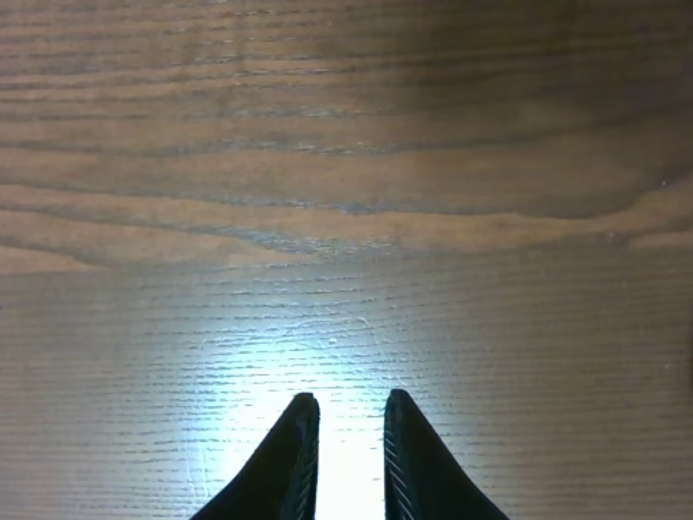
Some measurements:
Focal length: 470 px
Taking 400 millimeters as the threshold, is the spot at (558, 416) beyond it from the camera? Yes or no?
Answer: no
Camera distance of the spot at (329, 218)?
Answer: about 212 millimeters
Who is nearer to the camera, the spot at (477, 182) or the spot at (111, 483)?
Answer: the spot at (477, 182)
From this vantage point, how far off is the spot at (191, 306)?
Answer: about 223 millimeters
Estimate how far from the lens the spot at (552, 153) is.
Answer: about 202 millimeters
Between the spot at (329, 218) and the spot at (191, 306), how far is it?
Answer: about 78 millimeters
